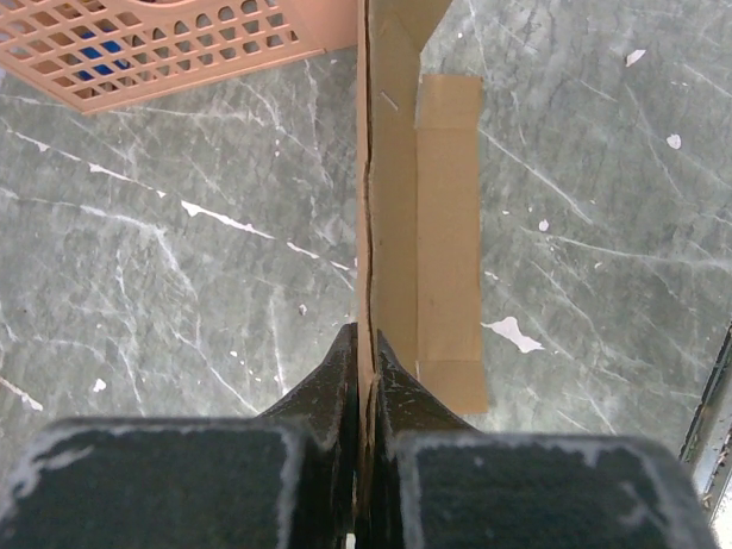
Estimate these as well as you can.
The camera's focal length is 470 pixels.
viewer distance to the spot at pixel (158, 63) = 40.6 centimetres
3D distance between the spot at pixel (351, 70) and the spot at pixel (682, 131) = 25.7 centimetres
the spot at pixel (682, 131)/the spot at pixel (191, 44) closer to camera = The spot at pixel (682, 131)
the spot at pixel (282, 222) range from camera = 39.3 centimetres
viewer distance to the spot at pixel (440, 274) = 34.5 centimetres
